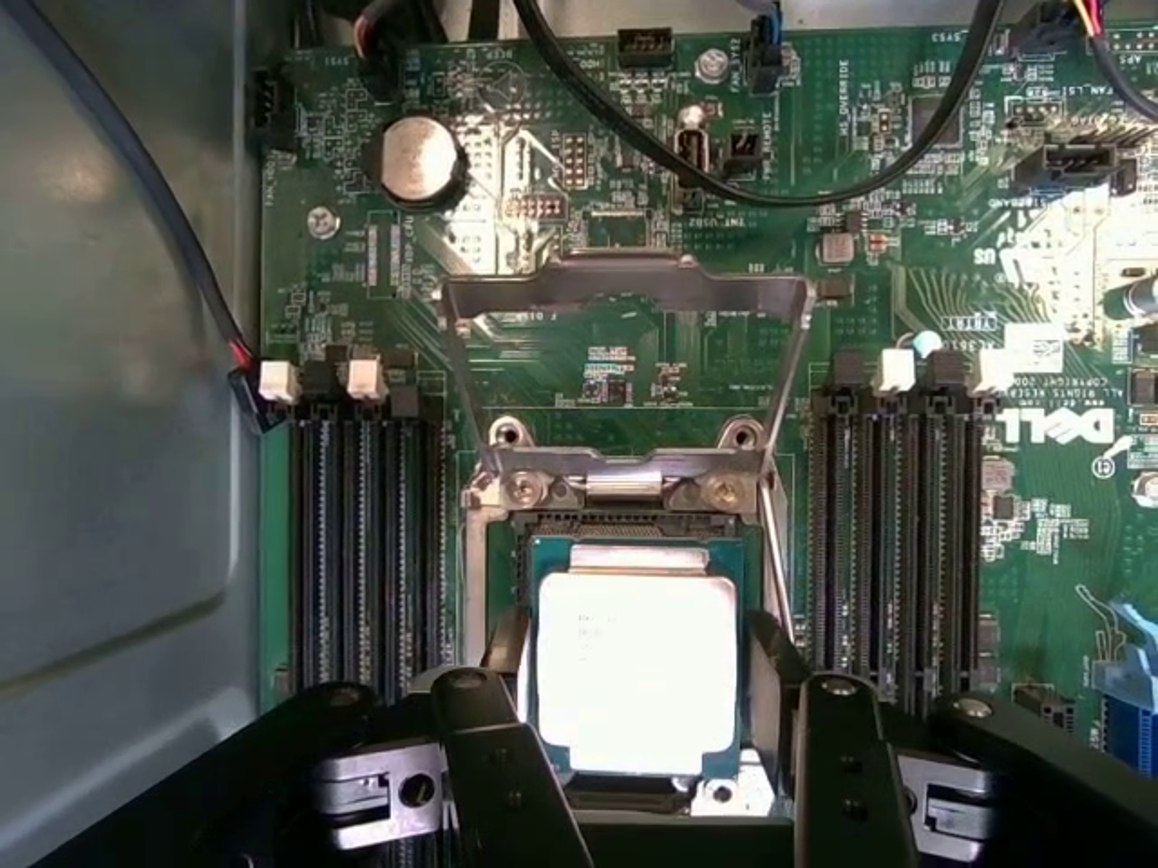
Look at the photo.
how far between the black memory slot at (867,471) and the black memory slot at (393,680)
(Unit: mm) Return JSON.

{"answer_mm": 123}

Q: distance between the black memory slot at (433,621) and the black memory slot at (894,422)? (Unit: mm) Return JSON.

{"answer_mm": 118}

